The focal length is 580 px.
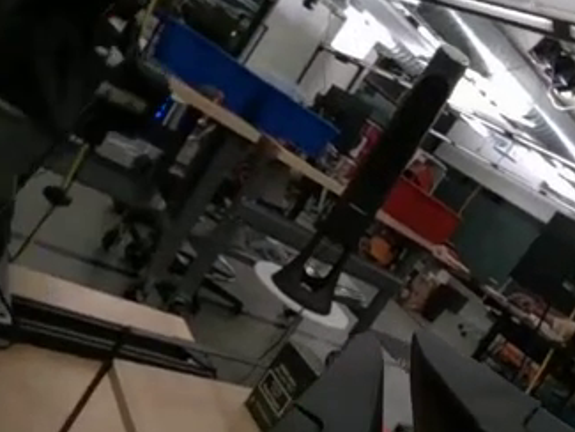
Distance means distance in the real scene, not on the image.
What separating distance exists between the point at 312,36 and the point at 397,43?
0.764 meters

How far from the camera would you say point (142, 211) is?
3.067 metres

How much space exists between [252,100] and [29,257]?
121.1cm

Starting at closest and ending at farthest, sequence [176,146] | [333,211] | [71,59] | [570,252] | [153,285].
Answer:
[71,59]
[333,211]
[570,252]
[153,285]
[176,146]

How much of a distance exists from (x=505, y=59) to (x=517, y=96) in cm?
34.1

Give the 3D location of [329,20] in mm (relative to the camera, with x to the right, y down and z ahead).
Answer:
(389, -1739, 5247)

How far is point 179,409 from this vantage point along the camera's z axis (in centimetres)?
49.3

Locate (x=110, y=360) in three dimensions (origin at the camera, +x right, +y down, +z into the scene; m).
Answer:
(-0.154, 0.126, 0.510)

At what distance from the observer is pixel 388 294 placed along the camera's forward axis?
332.8 centimetres

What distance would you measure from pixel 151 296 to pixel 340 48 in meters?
3.289

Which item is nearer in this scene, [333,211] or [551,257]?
[333,211]

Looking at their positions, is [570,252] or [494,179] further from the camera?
[494,179]

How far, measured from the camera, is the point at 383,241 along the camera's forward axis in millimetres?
3510

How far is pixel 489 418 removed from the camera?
0.220ft

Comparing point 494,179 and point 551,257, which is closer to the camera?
point 551,257

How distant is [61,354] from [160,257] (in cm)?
215.3

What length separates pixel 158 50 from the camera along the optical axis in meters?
2.568

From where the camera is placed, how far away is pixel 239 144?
9.076ft

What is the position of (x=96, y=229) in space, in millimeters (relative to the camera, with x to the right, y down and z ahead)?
(-1055, 79, 3308)

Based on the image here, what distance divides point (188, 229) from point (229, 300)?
63.9 cm

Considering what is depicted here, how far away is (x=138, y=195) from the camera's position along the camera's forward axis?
119.42 inches

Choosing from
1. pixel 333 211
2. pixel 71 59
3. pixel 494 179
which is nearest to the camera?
pixel 71 59

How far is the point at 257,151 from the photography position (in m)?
2.743
